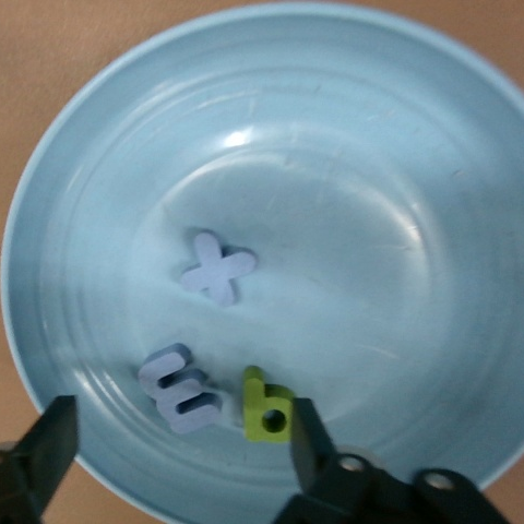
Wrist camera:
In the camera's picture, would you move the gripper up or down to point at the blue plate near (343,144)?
Up.
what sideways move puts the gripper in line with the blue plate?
2.2 in right.
